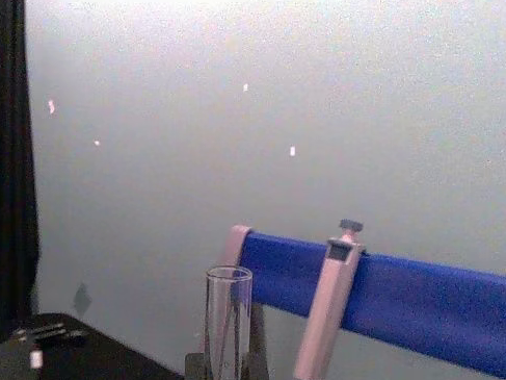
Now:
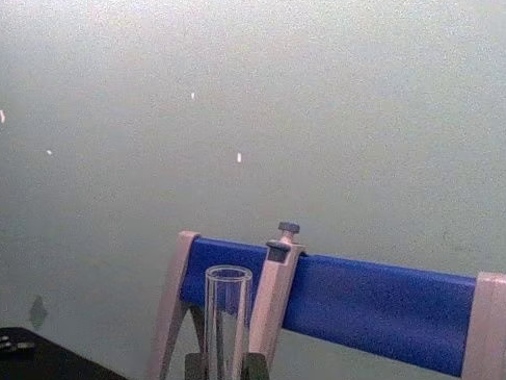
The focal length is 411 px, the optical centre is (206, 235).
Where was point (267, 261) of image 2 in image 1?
[327, 259]
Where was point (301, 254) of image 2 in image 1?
[362, 253]
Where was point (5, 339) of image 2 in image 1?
[59, 326]
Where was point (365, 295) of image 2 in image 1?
[431, 298]
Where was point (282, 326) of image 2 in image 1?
[340, 326]
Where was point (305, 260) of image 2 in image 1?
[366, 260]
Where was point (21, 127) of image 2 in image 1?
[69, 119]
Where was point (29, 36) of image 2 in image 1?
[78, 29]
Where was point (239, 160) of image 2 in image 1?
[293, 154]
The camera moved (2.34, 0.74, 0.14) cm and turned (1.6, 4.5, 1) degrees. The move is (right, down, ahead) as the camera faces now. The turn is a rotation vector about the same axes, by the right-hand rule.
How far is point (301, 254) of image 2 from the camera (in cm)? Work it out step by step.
In image 1: (362, 253)
Lens distortion: small
With the camera's turn undone = (362, 253) rotated by (-1.6, -4.5, -1) degrees = (327, 262)
Parallax in x = 327 - 301 = 26 px
Pixels from centre = 327 - 206 = 121 px
Depth = (focal length * move right - pixels from centre * move ahead) / parallax = (411 * 2.34 - 121 * 0.14) / 26 = (961.74 - 16.94) / 26 = 944.8 / 26 = 36.3 cm
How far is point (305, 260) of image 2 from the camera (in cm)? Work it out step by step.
In image 1: (366, 260)
Lens distortion: small
With the camera's turn undone = (366, 260) rotated by (-1.6, -4.5, -1) degrees = (331, 268)
Parallax in x = 331 - 305 = 26 px
Pixels from centre = 331 - 206 = 125 px
Depth = (focal length * move right - pixels from centre * move ahead) / parallax = (411 * 2.34 - 125 * 0.14) / 26 = (961.74 - 17.5) / 26 = 944.24 / 26 = 36.3 cm
